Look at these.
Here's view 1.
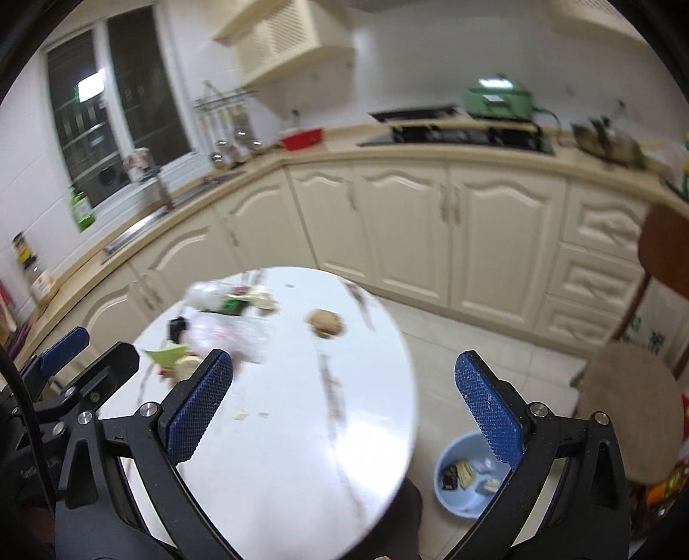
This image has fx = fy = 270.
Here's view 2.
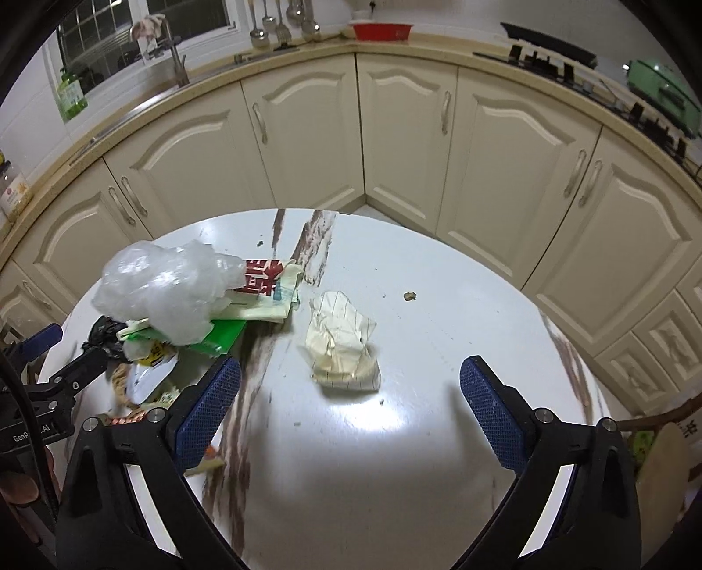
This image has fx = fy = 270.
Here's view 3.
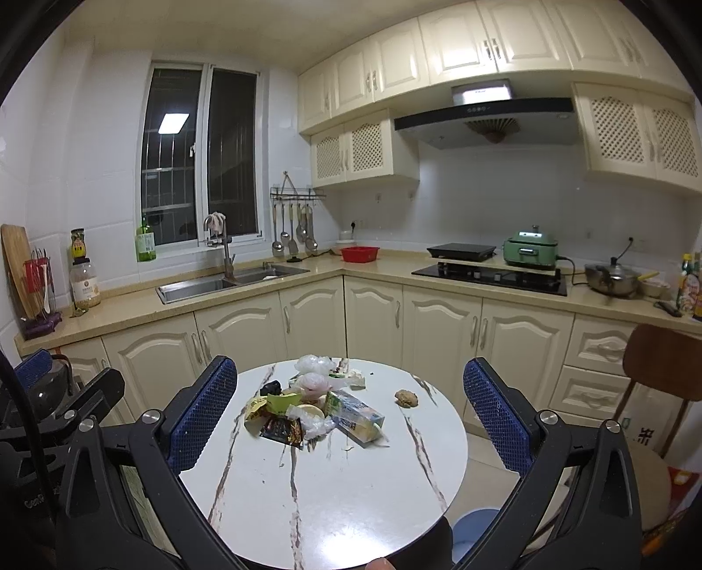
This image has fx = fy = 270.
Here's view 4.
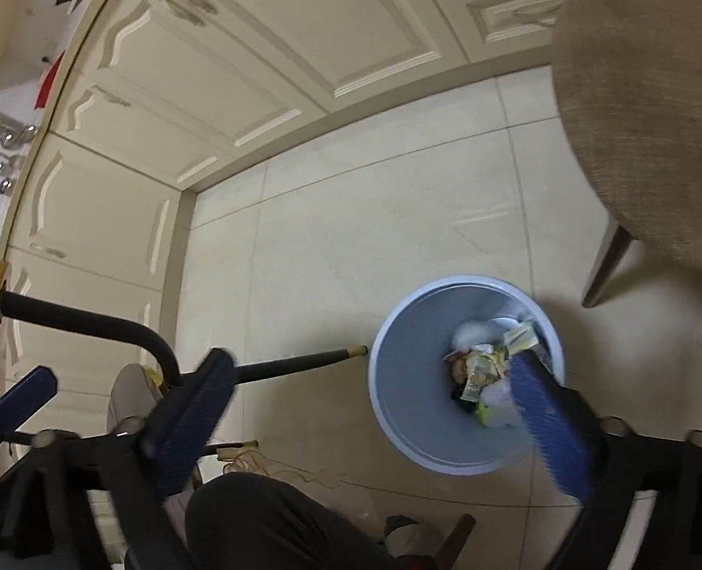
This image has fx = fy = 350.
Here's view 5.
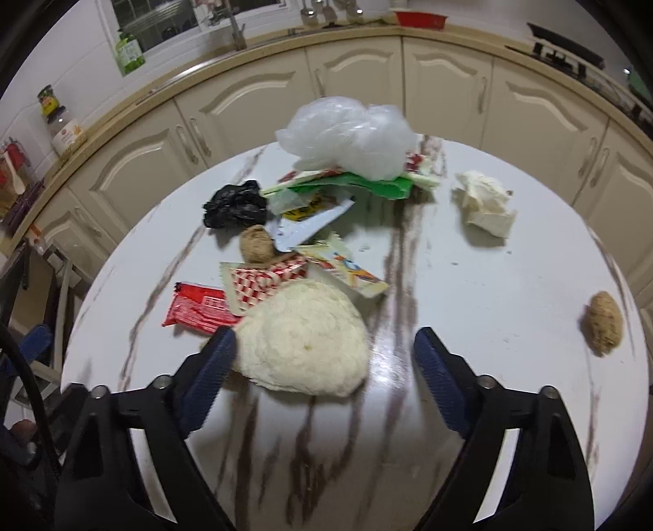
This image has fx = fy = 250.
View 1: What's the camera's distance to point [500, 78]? It's about 58.5 cm away.
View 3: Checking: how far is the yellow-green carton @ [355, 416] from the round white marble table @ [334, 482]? It's about 12.7 cm.
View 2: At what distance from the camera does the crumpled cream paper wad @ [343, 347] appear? It's roughly 11.8 cm from the lens.
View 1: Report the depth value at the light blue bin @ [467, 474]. 59.8 cm.
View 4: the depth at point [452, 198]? Maybe 73.0 cm.
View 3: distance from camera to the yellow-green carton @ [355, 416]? Somewhere near 42.3 cm.
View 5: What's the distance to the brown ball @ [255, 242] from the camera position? Roughly 15.9 cm.
